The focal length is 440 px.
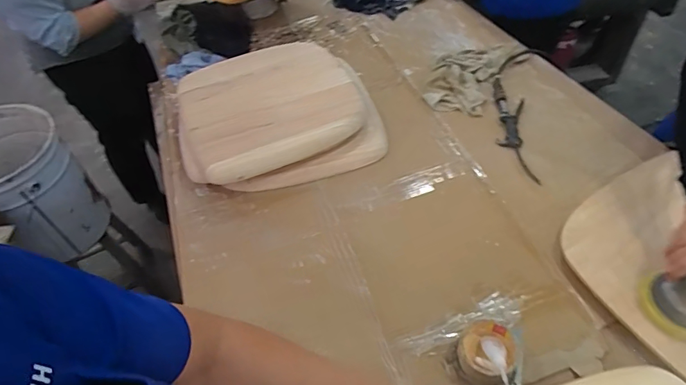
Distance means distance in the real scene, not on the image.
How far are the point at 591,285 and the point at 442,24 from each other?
92.6 centimetres

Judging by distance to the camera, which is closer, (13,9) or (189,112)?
(189,112)

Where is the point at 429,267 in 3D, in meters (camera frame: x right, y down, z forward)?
(0.155, 0.136, 0.795)

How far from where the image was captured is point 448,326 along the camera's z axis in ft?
2.35

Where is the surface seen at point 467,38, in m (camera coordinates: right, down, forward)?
(0.360, -0.445, 1.280)

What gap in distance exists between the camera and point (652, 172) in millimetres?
840

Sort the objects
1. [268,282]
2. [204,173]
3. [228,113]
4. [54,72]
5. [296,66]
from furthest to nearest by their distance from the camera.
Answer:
[54,72] → [296,66] → [228,113] → [204,173] → [268,282]

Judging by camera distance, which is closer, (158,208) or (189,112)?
(189,112)

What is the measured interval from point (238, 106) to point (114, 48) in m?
0.73

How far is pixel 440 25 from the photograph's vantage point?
4.433ft

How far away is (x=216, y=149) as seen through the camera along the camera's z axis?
97.6 cm

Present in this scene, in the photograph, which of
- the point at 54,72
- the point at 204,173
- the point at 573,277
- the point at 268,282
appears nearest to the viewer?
the point at 573,277

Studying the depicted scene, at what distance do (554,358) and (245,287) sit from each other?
1.760ft

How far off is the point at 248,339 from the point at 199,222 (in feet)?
1.87

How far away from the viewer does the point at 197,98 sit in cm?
110.7

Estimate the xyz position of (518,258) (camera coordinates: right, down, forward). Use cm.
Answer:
(31.1, 11.7, 78.7)

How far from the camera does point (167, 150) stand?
1.12m

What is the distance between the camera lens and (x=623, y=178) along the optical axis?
85.5 centimetres

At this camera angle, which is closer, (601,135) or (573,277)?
(573,277)

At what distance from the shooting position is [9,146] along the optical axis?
50.66 inches

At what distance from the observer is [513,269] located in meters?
0.78

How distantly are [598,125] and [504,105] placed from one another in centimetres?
21.2

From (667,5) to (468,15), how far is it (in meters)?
0.99
